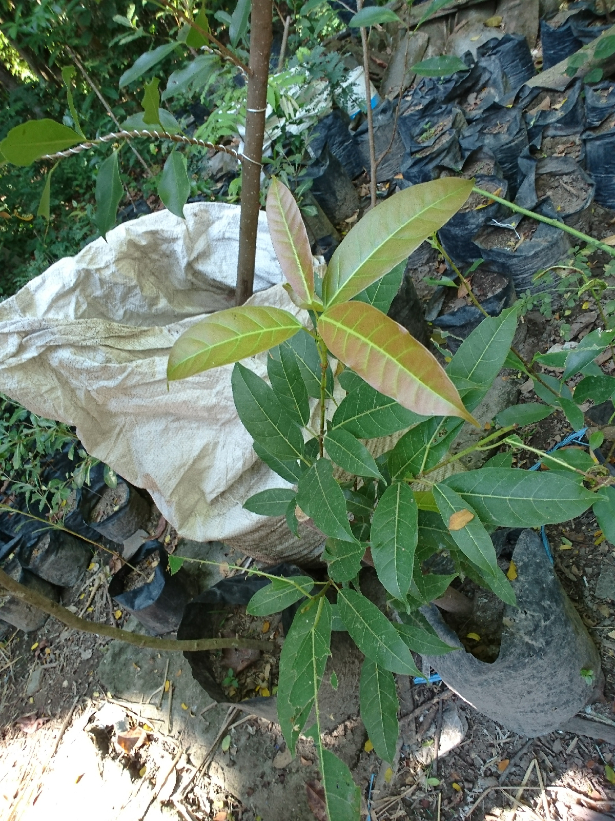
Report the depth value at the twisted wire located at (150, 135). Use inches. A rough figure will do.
31 inches.
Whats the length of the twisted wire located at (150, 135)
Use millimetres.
270 millimetres.
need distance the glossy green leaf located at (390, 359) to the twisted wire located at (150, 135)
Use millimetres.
531 millimetres.
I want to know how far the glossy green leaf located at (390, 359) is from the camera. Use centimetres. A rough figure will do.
46 centimetres.
